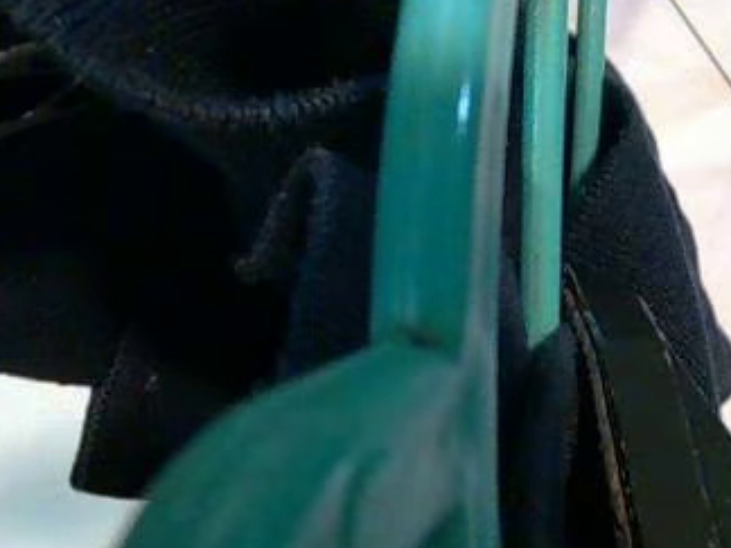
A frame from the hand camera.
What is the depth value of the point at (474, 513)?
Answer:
Its depth is about 6.4 cm.
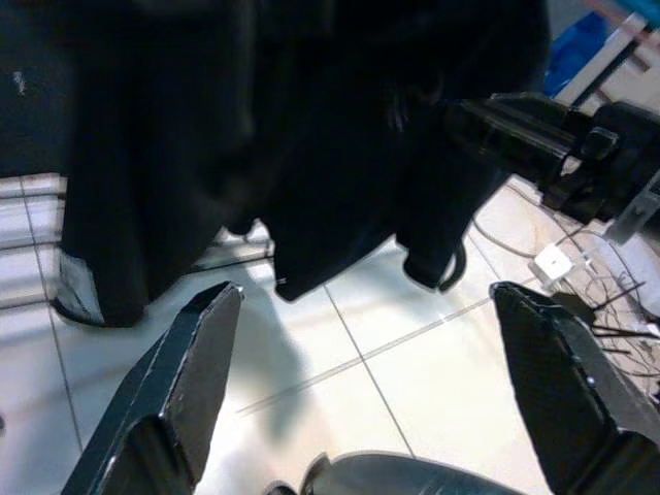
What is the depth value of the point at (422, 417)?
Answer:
Its depth is about 93.3 cm.
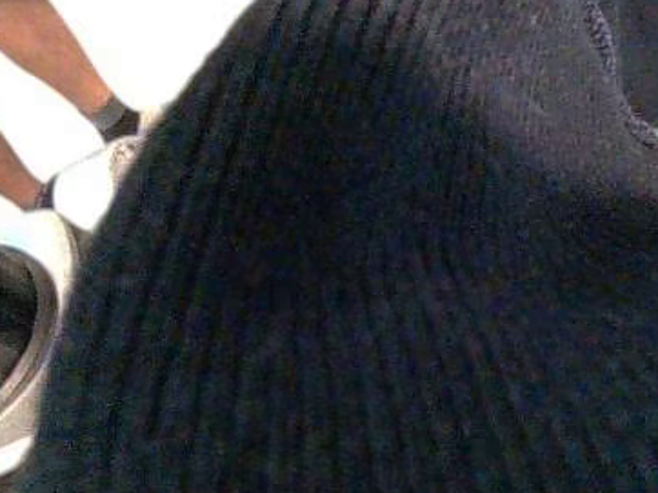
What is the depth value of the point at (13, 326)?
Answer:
Its depth is about 24.9 cm.
